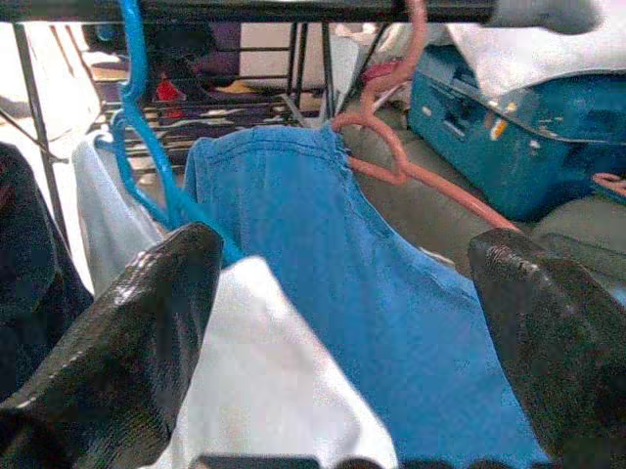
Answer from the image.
The distance between the camera and the spot at <547, 221> comes out to 27.1 in.
Judging by eye, the spot at <92, 323> is 2.4 in from the camera.
Of the spot at <598, 404> and the spot at <53, 180>, the one nearer the lens is the spot at <598, 404>.
The additional distance from the camera to the spot at <54, 157>, beyond the spot at <529, 296>, is 27.0 in.
The spot at <518, 115> is at a depth of 28.8 in.
The real-world distance between the spot at <598, 404> and the spot at <53, 180> is approximately 35.1 in.
The direct distance between the spot at <92, 323> and the spot at <529, 296> works out to 3.0 in.
